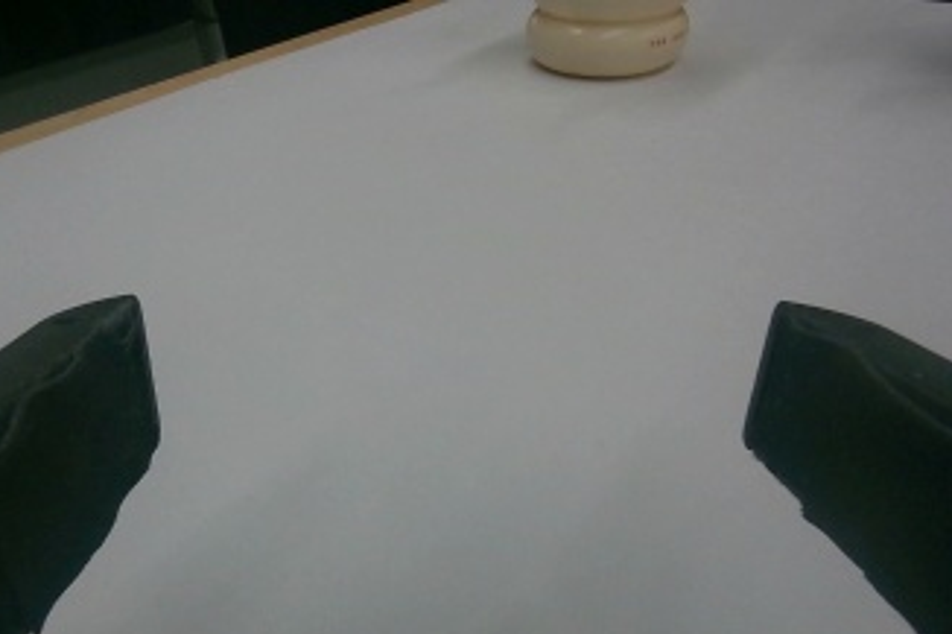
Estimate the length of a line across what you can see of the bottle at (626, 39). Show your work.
Real span ≈ 9.6 cm
Edges: (530, 39), (684, 39)
Span in pixels = 684 - 530 = 154 px
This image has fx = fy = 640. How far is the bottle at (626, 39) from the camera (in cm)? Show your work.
Distance = focal length × real span / span in pixels = 640 × 9.6 / 154 = 39.9 cm
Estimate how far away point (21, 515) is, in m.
0.07
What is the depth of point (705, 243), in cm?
25.5
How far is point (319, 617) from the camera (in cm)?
14.5
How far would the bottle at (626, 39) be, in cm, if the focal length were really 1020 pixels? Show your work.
Distance = focal length × real span / span in pixels = 1020 × 9.6 / 154 = 63.6 cm
